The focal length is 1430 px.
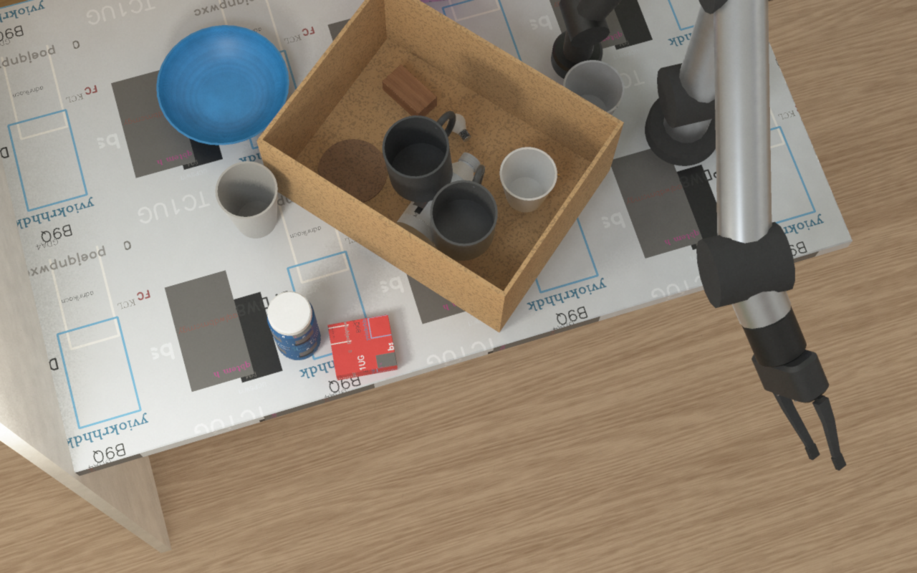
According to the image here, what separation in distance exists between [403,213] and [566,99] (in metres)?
0.279

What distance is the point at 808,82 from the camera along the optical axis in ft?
9.754

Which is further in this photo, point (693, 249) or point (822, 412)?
point (693, 249)

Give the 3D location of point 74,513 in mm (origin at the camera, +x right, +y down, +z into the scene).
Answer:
(-720, 427, 2678)

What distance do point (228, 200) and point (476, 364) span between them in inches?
34.67

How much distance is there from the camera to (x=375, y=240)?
2004mm

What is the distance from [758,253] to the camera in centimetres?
167.3

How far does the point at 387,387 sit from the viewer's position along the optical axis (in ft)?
9.057

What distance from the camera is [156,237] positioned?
2068mm

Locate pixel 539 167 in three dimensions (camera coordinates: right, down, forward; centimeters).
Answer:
(11.7, -17.2, 206.1)

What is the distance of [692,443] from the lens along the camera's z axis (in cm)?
273.5

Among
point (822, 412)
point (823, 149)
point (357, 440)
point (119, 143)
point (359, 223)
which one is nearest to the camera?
point (822, 412)

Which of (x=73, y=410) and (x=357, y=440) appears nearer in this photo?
(x=73, y=410)

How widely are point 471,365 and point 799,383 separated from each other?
44.25 inches

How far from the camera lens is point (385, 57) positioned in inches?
84.95

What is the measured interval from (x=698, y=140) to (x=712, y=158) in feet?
0.151

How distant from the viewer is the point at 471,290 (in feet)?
6.345

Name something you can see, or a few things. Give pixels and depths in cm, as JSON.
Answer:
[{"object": "jar", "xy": [294, 325], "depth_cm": 188.7}, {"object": "bulb", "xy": [461, 127], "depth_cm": 210.0}]
